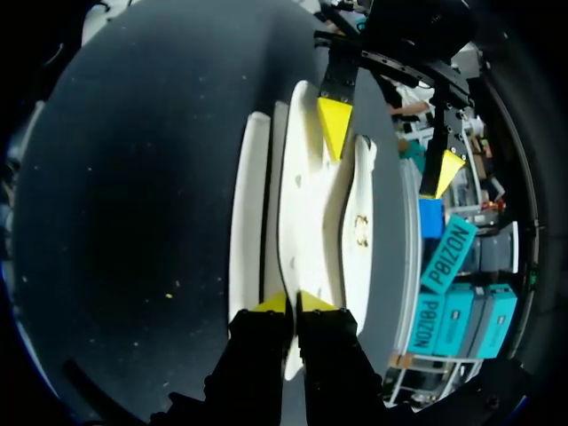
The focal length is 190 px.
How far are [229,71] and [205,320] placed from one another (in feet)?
0.682

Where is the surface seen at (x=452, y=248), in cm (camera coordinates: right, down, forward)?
(69.9, 12.5, 60.6)

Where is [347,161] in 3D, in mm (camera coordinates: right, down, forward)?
(44, -48, 145)

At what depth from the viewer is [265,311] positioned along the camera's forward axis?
79 mm

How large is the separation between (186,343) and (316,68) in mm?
367

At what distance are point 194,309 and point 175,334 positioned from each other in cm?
2.4

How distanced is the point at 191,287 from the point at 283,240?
69mm

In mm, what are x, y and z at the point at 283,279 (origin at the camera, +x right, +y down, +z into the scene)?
(-5, 30, 94)

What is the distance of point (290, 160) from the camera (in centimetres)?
10.2

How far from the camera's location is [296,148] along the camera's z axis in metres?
0.105

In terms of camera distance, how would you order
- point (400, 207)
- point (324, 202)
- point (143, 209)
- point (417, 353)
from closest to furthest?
point (143, 209) < point (324, 202) < point (400, 207) < point (417, 353)

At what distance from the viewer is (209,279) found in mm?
113

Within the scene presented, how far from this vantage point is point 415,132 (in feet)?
7.030

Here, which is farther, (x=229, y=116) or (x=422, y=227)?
(x=422, y=227)

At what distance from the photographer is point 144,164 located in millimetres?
85

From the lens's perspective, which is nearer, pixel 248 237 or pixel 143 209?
pixel 143 209

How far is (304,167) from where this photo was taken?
11.0 cm

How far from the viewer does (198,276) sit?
107 millimetres

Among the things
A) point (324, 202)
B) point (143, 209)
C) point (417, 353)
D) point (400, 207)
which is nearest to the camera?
point (143, 209)

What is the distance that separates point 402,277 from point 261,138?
490 mm

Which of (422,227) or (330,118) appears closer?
(330,118)

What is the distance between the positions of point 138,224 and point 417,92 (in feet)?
6.696

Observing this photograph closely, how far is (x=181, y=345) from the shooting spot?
0.089m
